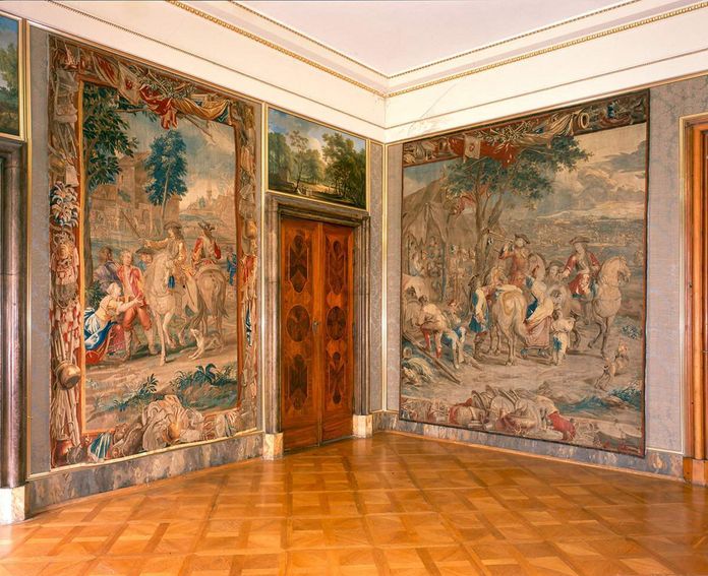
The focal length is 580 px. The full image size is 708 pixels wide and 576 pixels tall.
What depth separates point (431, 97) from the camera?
303 inches

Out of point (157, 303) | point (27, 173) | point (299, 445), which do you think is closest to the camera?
point (27, 173)

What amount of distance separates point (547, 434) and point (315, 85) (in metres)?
4.93

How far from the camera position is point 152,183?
18.0ft

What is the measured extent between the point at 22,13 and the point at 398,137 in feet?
15.4

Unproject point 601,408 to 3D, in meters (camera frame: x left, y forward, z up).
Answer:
(-2.62, 6.16, -1.28)

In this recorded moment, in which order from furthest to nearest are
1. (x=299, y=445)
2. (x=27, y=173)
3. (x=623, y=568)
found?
(x=299, y=445) → (x=27, y=173) → (x=623, y=568)

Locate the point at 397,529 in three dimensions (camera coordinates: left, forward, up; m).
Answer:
(-0.32, 4.33, -1.80)

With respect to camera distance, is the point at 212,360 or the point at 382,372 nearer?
the point at 212,360

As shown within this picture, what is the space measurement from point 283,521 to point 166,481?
1587 millimetres

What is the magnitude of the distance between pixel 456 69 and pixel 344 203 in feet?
7.13

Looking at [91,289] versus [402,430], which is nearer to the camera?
[91,289]

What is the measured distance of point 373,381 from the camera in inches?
312

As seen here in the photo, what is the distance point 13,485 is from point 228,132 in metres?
3.81

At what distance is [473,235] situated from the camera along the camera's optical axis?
284 inches

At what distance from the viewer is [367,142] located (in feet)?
25.9

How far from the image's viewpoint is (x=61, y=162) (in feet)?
15.9

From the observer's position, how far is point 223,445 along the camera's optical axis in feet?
19.8

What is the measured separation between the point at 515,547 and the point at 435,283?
399 centimetres

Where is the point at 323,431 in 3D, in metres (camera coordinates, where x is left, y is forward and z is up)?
(0.37, 7.23, -1.78)

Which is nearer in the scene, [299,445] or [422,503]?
[422,503]

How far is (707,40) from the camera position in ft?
18.4

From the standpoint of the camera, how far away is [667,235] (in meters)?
5.82
